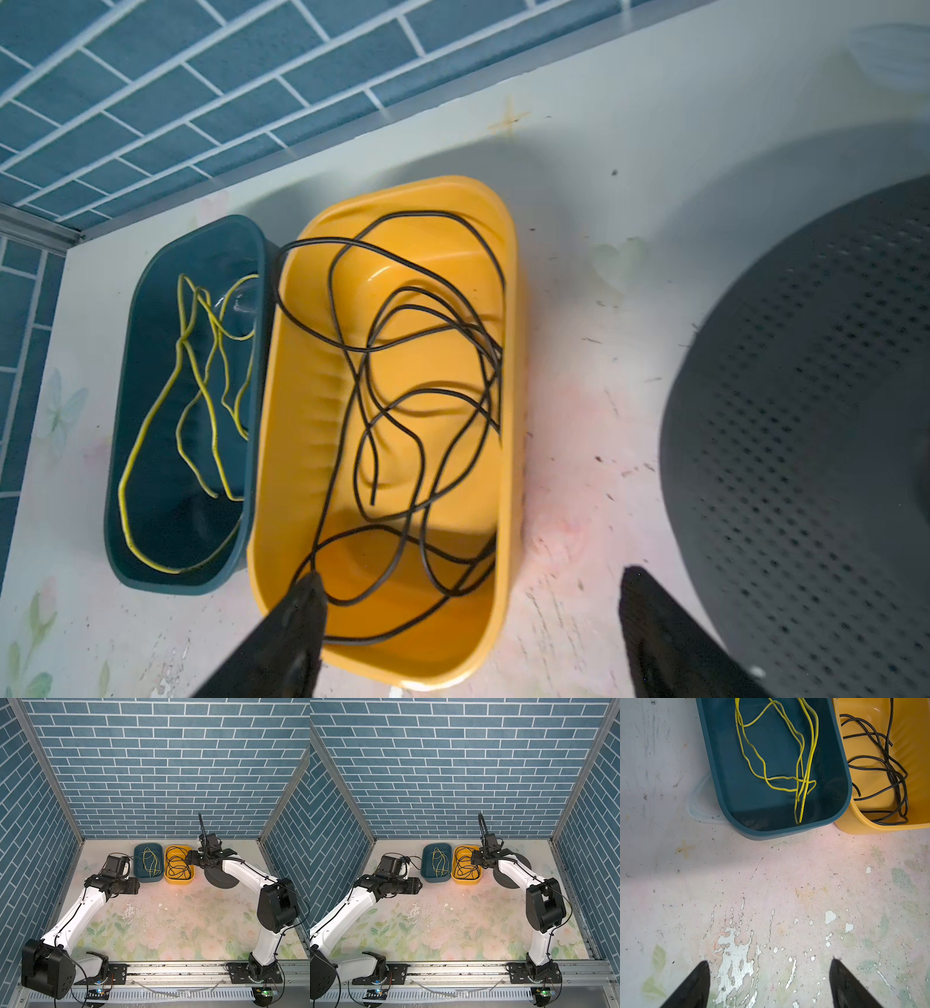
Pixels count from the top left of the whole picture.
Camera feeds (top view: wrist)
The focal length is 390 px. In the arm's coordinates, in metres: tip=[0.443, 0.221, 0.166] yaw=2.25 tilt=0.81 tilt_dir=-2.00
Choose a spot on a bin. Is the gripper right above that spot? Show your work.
Bin: at (395, 658)
Going straight down, the gripper lands at: (574, 518)
Gap right in the image ≈ -0.082 m
Gap up in the image ≈ -0.060 m
Image right, in the arm's axes = (cos(yaw), sin(yaw)) = (cos(2.25), sin(2.25)) = (-0.628, 0.778)
Image up, in the arm's axes = (-sin(yaw), cos(yaw)) = (-0.778, -0.628)
Move = gap right × image right + gap up × image up = -0.082 × (-0.628, 0.778) + (-0.060) × (-0.778, -0.628) = (0.098, -0.026) m
Goal = tip + move = (0.443, 0.221) + (0.098, -0.026) = (0.541, 0.195) m
Length of the move = √(0.098² + (-0.026)²) = 0.101 m
Lined up (within 0.02 m)? 0.101 ≥ 0.02, so no
